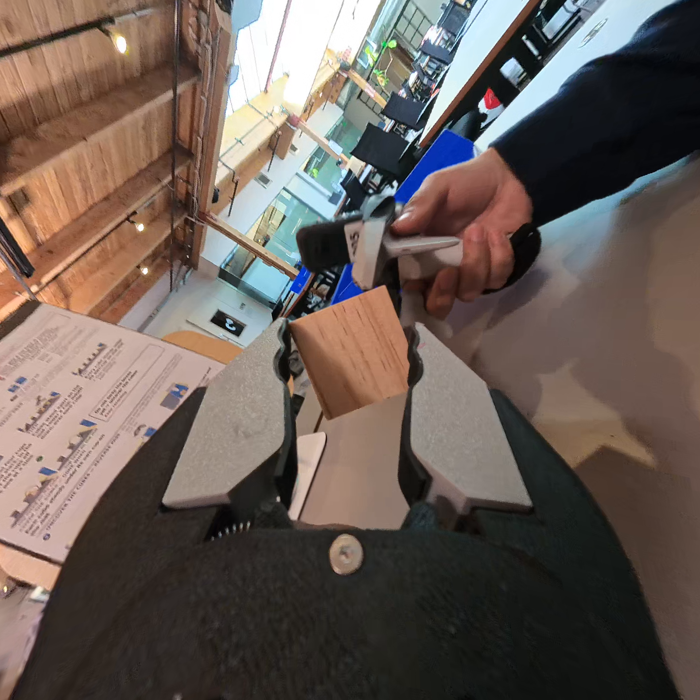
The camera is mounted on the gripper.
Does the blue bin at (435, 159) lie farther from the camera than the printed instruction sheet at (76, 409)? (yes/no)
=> yes
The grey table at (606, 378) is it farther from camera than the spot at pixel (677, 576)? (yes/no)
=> yes
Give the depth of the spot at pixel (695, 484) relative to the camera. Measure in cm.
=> roughly 12.9cm
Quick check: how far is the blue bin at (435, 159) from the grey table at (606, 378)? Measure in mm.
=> roughly 476mm
